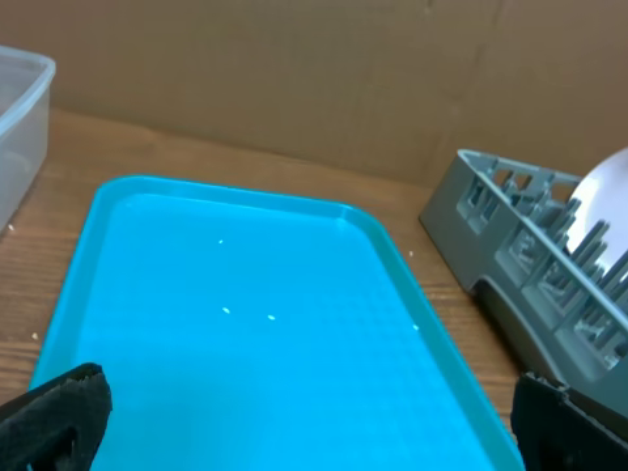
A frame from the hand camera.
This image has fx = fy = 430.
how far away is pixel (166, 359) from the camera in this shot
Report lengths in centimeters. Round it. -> 28
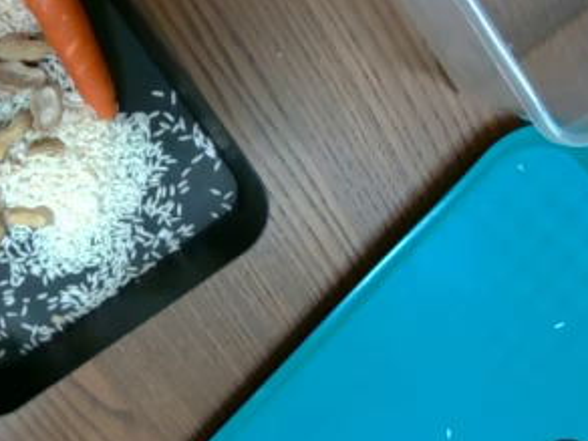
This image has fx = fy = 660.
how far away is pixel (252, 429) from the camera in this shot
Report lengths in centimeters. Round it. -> 38
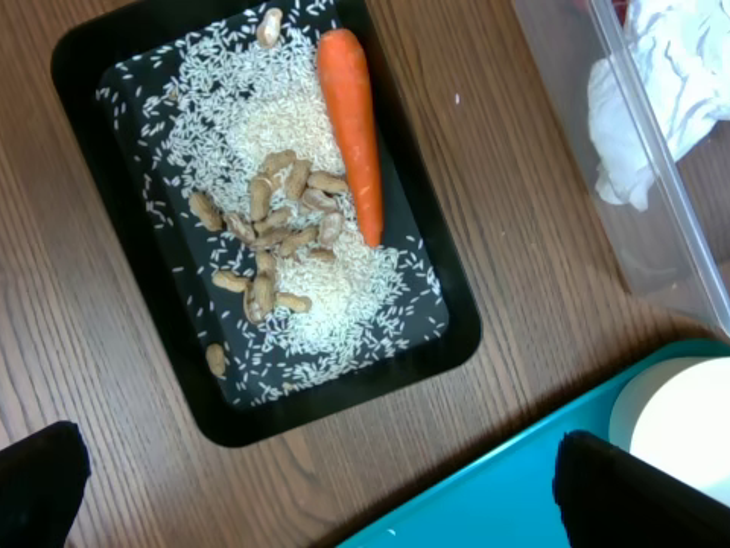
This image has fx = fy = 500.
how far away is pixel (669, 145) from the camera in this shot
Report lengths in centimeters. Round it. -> 32
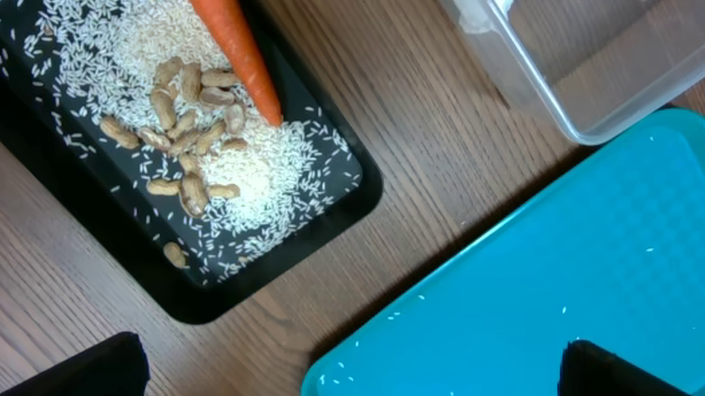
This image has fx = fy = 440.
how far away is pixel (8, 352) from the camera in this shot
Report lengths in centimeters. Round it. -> 36
